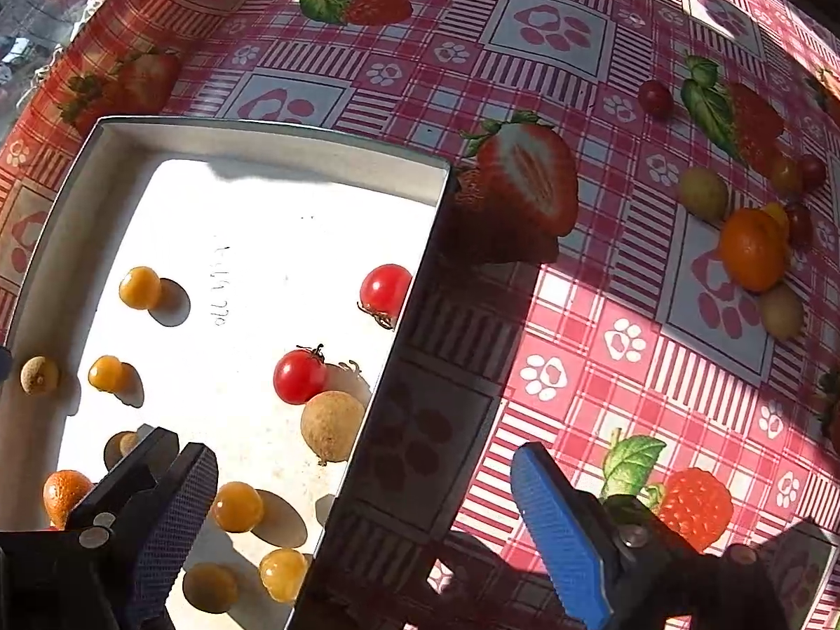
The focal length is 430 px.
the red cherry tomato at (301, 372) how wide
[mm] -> It measures about 21 millimeters.
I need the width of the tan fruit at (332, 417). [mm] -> My estimate is 22 millimeters.
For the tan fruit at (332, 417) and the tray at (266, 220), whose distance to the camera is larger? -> The tray is further.
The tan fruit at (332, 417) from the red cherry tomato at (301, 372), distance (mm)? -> The distance is about 21 millimeters.
